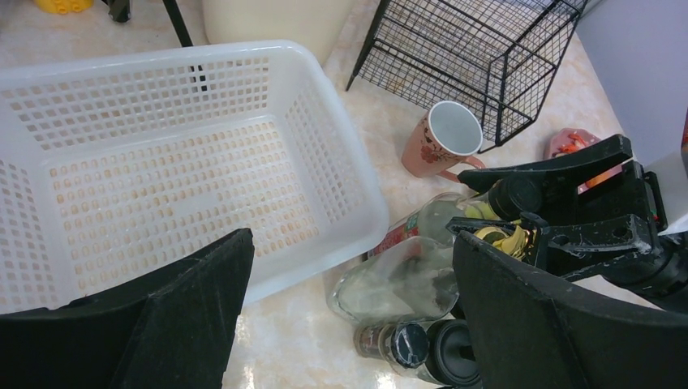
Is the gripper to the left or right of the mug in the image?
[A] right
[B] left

B

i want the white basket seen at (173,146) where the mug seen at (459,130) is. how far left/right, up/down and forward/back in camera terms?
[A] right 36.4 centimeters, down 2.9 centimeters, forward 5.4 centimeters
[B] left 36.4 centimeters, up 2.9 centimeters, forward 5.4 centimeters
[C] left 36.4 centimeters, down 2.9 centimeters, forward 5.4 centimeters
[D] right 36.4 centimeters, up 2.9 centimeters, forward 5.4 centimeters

D

